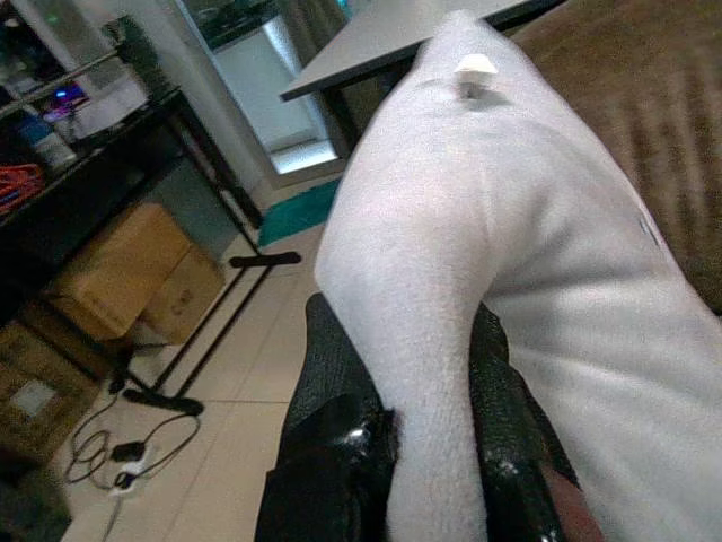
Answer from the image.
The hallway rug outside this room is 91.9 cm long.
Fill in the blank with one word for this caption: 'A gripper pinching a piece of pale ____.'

Fabric

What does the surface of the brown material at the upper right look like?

It looks soft and plush, with faint streaks running down it.

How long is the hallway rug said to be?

The hallway rug is said to be 91.9 cm long.

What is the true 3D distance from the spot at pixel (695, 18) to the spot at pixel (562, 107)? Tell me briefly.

Looks like 37.6 cm.

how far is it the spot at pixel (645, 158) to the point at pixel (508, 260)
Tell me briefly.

Straight line: 42.8 cm.

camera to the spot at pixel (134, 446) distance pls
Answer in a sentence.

It's about 117.8 cm away.

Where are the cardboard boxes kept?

Under the black desk on the left

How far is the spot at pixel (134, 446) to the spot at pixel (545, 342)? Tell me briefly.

About 132.5 cm apart.

